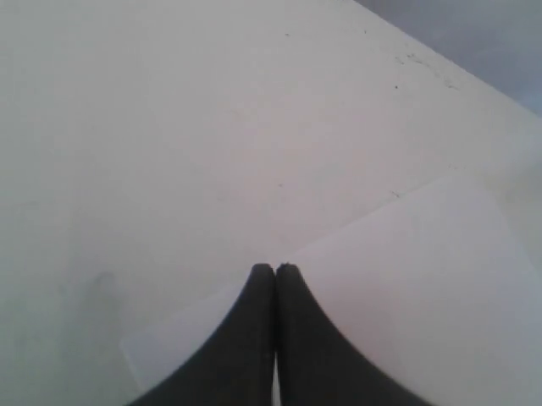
**Find the distance between pixel (190, 67) and the camera. (Unit: cm) Round it. Don't use digits.**
Eighteen centimetres

**What distance is there between pixel (110, 35) and pixel (190, 67)? (Unit: cm) Round it. Don't use digits.**
Three centimetres

**What depth does the camera see pixel (110, 35) at? (Unit: cm) Round it. Don't use digits.**
Sixteen centimetres

**Farther one, pixel (133, 210) or pixel (229, 201)?**
Pixel (229, 201)

**Is it the case that pixel (330, 34) lies farther from the camera than pixel (417, 367)? Write 1 for yes and 0 for no.**
1

